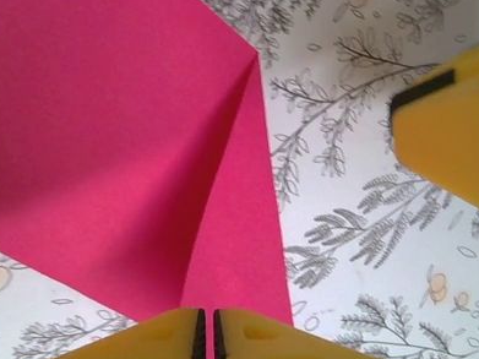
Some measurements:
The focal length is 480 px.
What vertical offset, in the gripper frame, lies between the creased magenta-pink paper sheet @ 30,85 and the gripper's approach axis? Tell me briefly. Looks like 3.0cm up.
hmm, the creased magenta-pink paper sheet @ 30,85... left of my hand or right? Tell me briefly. My answer: left.
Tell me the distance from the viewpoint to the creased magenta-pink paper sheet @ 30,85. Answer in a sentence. I'd estimate 13.6cm.
